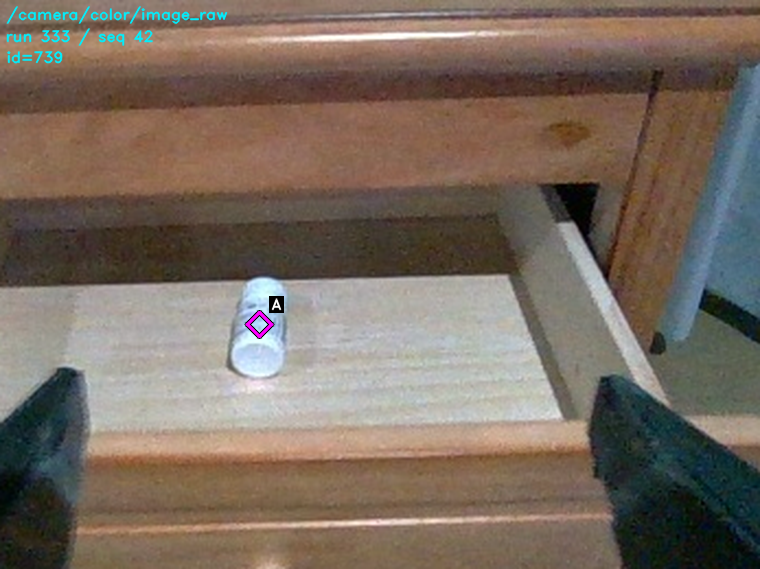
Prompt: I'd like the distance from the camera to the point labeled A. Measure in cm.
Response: 48.5

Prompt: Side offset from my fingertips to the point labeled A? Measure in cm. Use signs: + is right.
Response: -0.4

